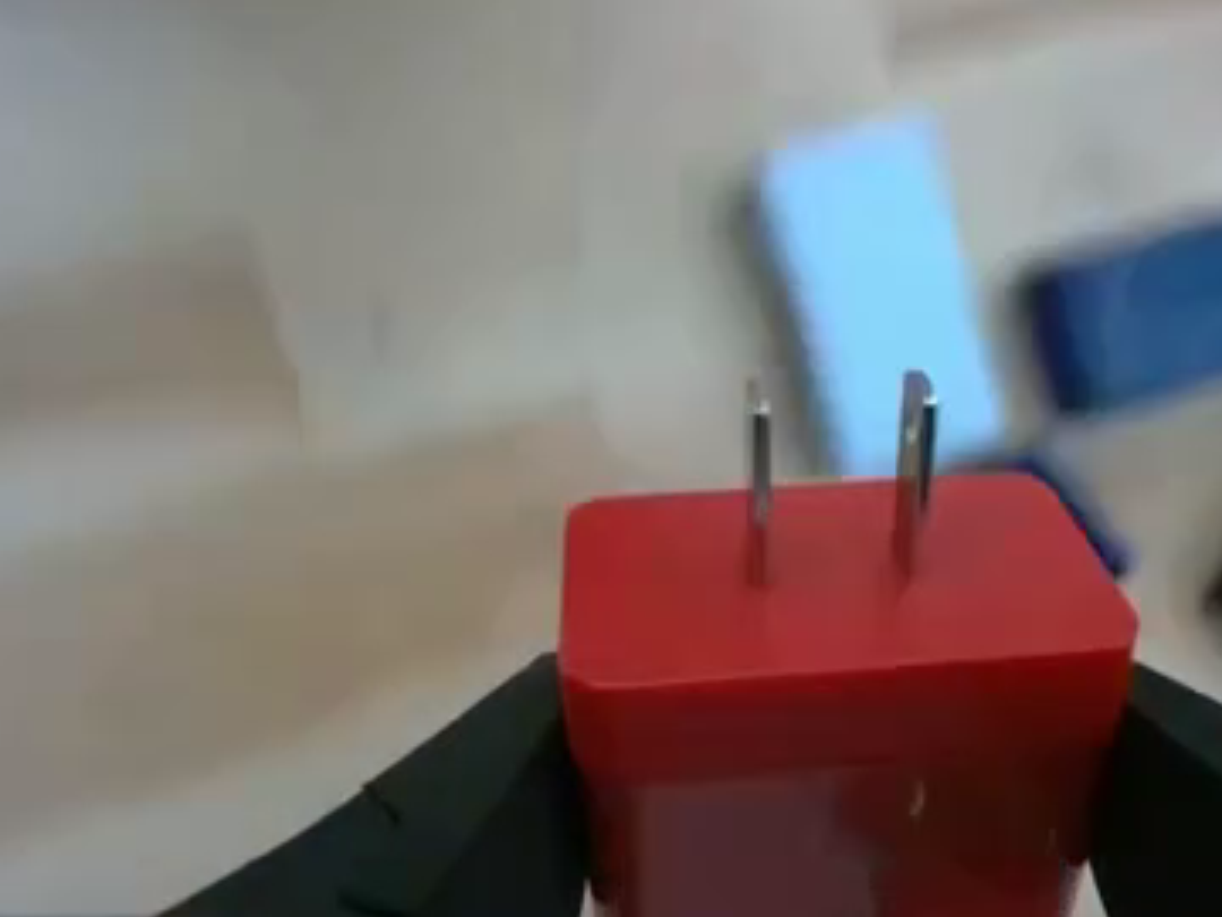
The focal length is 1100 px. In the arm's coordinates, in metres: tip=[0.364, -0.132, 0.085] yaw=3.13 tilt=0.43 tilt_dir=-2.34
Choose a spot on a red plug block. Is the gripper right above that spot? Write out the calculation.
Red plug block: pixel (850, 643)
Spot straight below the gripper: (844, 692)
Offset right in the image: about -0.010 m
Offset up in the image: about 0.010 m
Image right, in the arm's axes = (cos(yaw), sin(yaw)) = (cos(3.13), sin(3.13)) = (-1.000, 0.012)
Image up, in the arm's axes = (-sin(yaw), cos(yaw)) = (-0.012, -1.000)
Move = offset right * image right + offset up * image up = -0.010 * (-1.000, 0.012) + 0.010 * (-0.012, -1.000) = (0.010, -0.010) m
Target = tip + move = (0.364, -0.132) + (0.010, -0.010) = (0.374, -0.142) m
Distance to move = sqrt(0.010^2 + (-0.010)^2) = 0.014 m
Lined up (within 0.02 m)? 0.014 < 0.02, so yes
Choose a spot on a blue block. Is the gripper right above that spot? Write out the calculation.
Blue block: pixel (1176, 307)
Spot straight below the gripper: (844, 692)
Offset right in the image: about 0.107 m
Offset up in the image: about 0.053 m
Image right, in the arm's axes = (cos(yaw), sin(yaw)) = (cos(3.13), sin(3.13)) = (-1.000, 0.012)
Image up, in the arm's axes = (-sin(yaw), cos(yaw)) = (-0.012, -1.000)
Move = offset right * image right + offset up * image up = 0.107 * (-1.000, 0.012) + 0.053 * (-0.012, -1.000) = (-0.108, -0.052) m
Target = tip + move = (0.364, -0.132) + (-0.108, -0.052) = (0.256, -0.184) m
Distance to move = sqrt((-0.108)^2 + (-0.052)^2) = 0.120 m
Lined up (within 0.02 m)? 0.120 >= 0.02, so no
